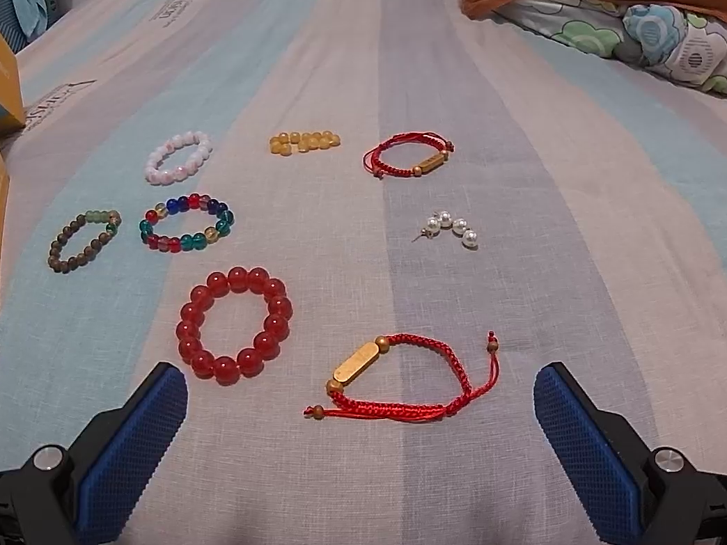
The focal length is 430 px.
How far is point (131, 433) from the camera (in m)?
0.075
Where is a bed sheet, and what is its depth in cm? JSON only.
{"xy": [716, 271], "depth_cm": 26.0}
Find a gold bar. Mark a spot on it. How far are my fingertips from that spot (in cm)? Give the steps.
Where the fingertips would meet: pixel (369, 367), depth ≈ 12.9 cm
Gold bar: pixel (368, 353), depth ≈ 21.8 cm
Forward = object depth - fingertip depth = 21.8 - 12.9 = 8.9 cm
Right of the fingertips ≈ 0.0 cm
Down from the fingertips ≈ 1.7 cm
Distance = sqrt(forward^2 + right^2 + down^2) = sqrt(8.9^2 + 0.0^2 + 1.7^2) = 9.1 cm
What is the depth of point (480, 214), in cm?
30.4
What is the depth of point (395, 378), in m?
0.212
